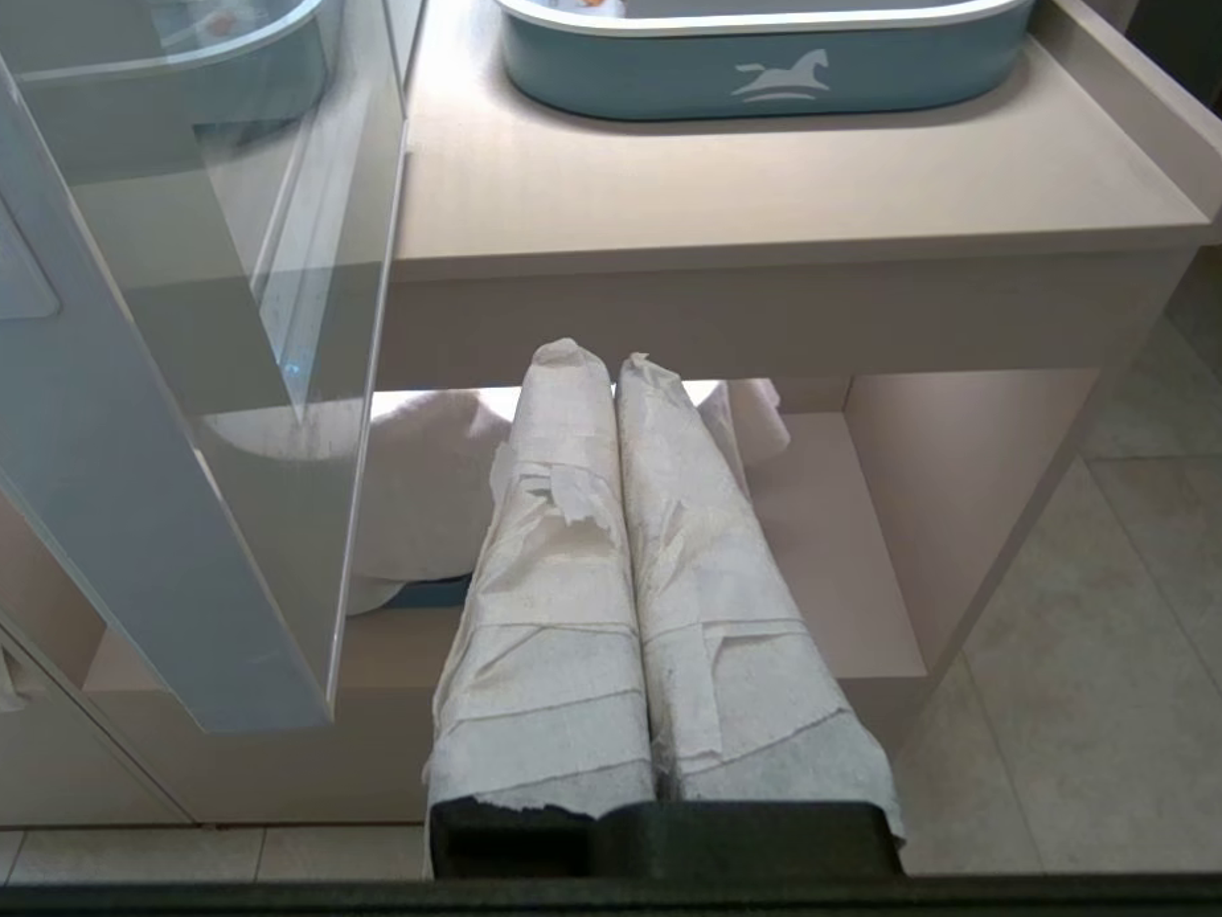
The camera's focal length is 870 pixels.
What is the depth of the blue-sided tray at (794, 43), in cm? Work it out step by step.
Physical size ≈ 31.7 cm
Edge pixels: (500, 43), (1022, 43)
Size in pixels = 1022 - 500 = 522 px
Depth = focal length × physical size / size in pixels = 870 × 31.7 / 522 = 52.8 cm
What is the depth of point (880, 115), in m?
0.519
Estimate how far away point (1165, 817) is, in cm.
108.0
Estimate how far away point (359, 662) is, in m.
0.834
